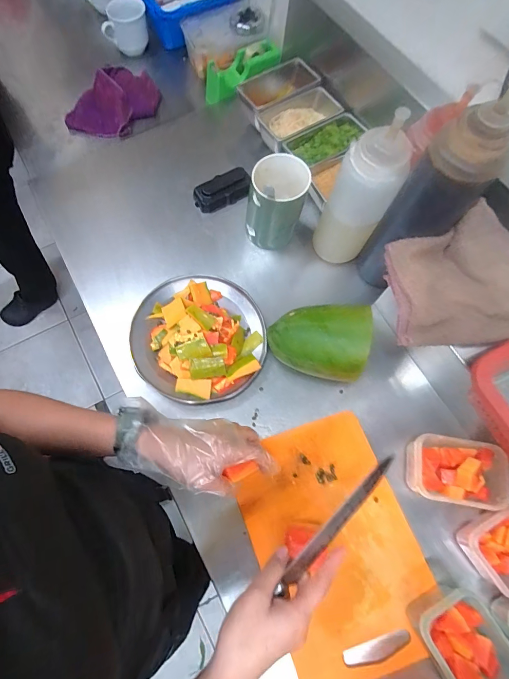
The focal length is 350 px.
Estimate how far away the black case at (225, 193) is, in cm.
62.2
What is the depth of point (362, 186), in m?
0.450
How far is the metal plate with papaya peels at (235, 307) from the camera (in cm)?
51.8
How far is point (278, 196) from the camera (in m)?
0.524
